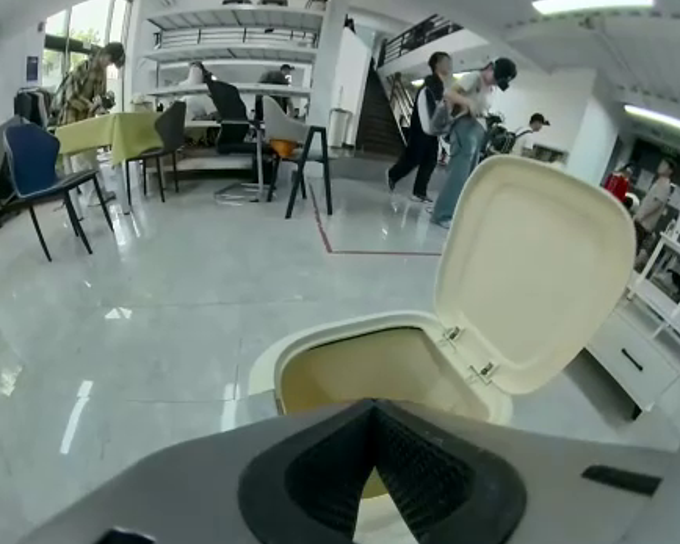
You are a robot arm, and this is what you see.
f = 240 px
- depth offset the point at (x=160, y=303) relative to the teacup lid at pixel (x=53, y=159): teacup lid not visible
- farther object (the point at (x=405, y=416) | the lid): the lid
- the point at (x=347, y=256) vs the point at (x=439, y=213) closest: the point at (x=347, y=256)
